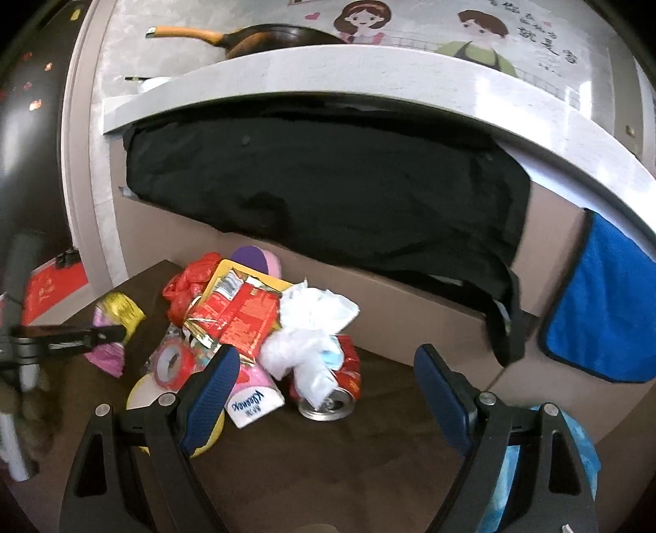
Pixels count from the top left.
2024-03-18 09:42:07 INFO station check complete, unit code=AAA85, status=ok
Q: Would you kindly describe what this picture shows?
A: A gripper with two dark jaws is over a pile of wrappers, crumpled tissues and a can on a brown surface, with a black cloth hanging from a curved counter behind it.
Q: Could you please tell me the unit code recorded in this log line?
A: The unit code is AAA85.
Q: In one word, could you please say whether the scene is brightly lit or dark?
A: Bright
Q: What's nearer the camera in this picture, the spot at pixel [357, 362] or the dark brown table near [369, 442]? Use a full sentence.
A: When the spot at pixel [357, 362] and the dark brown table near [369, 442] are compared by distance to the camera, the closer is the dark brown table near [369, 442].
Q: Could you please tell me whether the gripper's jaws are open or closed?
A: Open
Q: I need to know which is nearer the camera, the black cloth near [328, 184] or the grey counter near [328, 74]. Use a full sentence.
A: In the comparison between the black cloth near [328, 184] and the grey counter near [328, 74], the closer to the camera is the grey counter.
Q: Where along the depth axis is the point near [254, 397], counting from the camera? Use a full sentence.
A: The distance from the camera to the point near [254, 397] is 19.8 centimeters.
